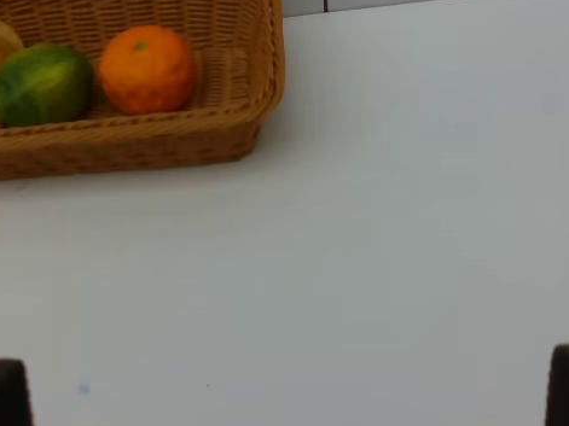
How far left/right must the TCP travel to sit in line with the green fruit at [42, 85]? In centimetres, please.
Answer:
Left: 16.0 cm
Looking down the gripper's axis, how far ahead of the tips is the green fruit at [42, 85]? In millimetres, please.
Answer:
416 mm
